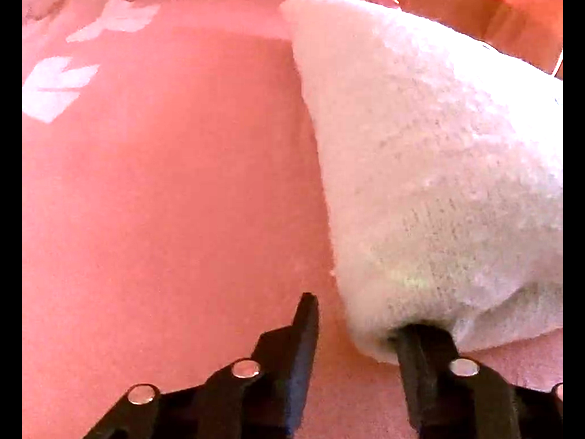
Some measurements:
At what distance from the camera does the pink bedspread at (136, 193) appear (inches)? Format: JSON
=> {"result_in": 7.3}
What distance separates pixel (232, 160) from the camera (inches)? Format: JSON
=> {"result_in": 8.1}
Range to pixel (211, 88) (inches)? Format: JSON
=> {"result_in": 9.6}
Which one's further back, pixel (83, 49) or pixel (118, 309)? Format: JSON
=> {"result": "pixel (83, 49)"}
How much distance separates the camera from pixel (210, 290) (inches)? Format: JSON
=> {"result_in": 6.2}
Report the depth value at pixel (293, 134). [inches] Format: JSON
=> {"result_in": 8.8}
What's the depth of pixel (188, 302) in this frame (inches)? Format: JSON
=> {"result_in": 6.0}
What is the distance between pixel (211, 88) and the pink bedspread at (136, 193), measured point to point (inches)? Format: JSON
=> {"result_in": 4.1}
